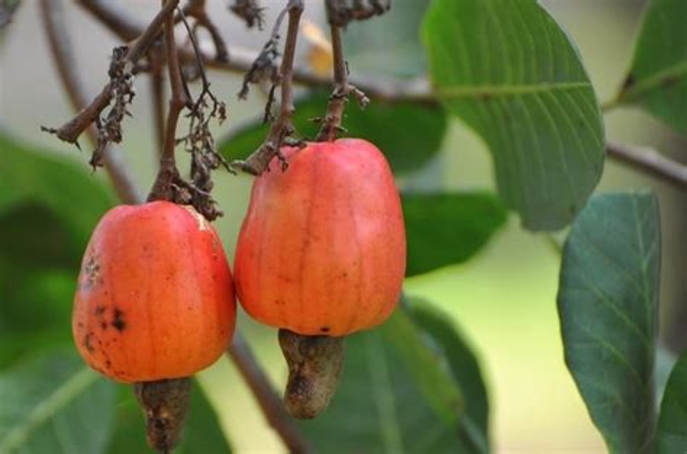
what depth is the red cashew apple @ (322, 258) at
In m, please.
about 0.640 meters

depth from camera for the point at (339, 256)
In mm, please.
about 641 millimeters

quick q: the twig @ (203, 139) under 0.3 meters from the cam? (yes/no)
no

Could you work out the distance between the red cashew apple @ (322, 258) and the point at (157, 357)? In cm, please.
about 5.9 centimeters

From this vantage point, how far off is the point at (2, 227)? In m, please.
about 0.991 meters

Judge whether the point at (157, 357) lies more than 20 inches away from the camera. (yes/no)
yes

